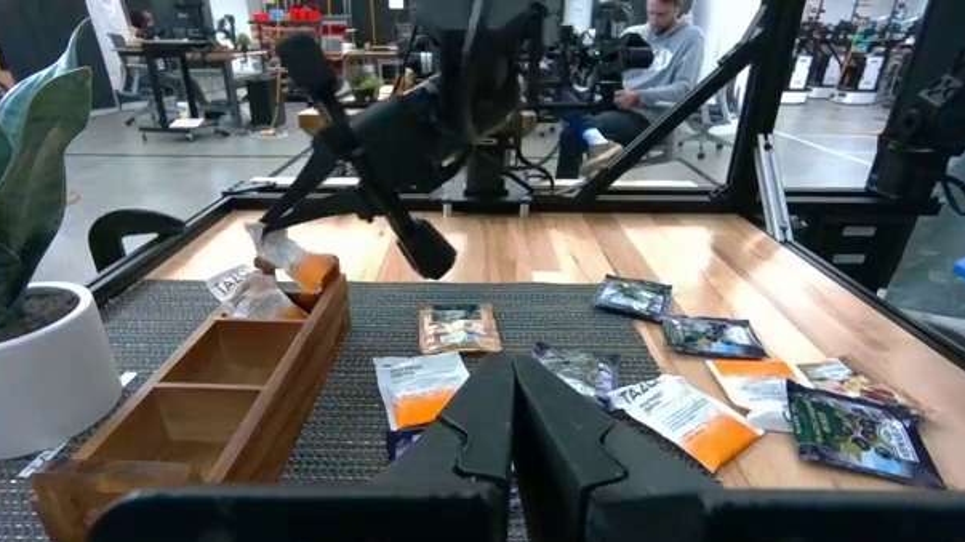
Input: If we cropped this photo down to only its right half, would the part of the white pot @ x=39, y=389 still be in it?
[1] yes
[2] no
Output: 2
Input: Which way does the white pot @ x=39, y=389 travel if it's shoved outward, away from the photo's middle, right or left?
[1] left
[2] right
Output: 1
